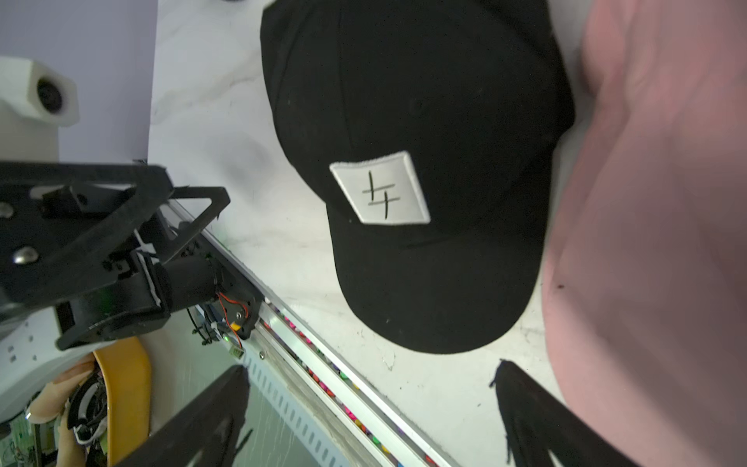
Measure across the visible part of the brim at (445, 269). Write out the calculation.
Real size ≈ 16.3 cm
Opposite edges: (342, 290), (542, 250)
Apparent size = √((542 − 342)² + (290 − 250)²) = 204 px
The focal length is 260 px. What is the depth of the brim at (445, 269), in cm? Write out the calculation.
Depth = focal length × real size ÷ apparent size = 260 × 16.3 ÷ 204 = 20.8 cm
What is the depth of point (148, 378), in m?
0.536
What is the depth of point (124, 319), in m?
0.261
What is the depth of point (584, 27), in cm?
14.7
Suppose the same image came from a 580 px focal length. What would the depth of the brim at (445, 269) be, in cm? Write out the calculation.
Depth = focal length × real size ÷ apparent size = 580 × 16.3 ÷ 204 = 46.3 cm
